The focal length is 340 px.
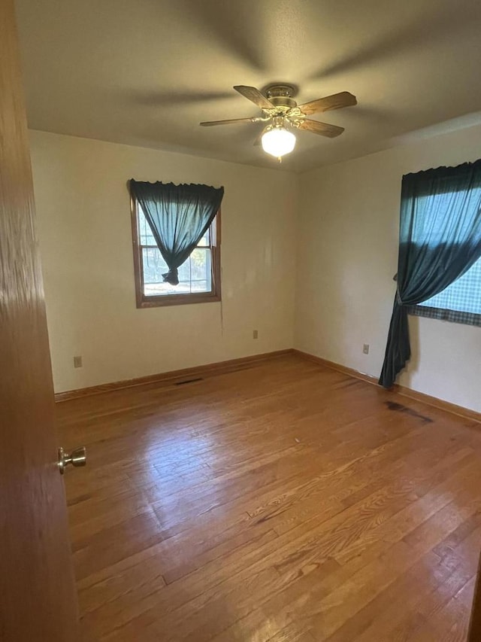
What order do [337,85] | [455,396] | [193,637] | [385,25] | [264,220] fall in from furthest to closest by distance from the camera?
[264,220] > [455,396] > [337,85] > [385,25] > [193,637]

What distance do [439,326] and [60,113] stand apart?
362 centimetres

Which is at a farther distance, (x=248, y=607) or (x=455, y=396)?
(x=455, y=396)

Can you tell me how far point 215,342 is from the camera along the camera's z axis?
165 inches

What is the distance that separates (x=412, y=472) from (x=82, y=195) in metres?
3.54

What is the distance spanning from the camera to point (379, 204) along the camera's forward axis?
11.6 ft

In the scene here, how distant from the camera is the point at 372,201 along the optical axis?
3.59m

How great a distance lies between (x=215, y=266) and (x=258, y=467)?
95.3 inches

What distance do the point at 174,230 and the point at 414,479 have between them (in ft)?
9.85

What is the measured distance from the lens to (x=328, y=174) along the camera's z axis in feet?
13.3

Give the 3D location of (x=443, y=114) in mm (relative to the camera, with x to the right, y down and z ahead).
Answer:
(1508, -1533, 2516)

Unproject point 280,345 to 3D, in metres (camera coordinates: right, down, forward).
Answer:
(0.56, 0.34, 4.77)

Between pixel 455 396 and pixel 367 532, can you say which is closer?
pixel 367 532

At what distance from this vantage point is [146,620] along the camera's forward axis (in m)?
1.34

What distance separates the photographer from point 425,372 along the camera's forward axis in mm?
3291

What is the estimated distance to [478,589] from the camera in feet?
2.13

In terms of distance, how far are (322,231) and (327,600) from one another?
12.1ft

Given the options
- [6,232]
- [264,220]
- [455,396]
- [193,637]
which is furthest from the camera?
[264,220]

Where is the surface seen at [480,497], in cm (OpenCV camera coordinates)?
(142, 104, 201)

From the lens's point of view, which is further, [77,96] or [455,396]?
[455,396]

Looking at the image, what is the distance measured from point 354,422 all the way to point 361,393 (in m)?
0.68

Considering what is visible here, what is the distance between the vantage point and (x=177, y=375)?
395cm

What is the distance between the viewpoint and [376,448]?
2510mm
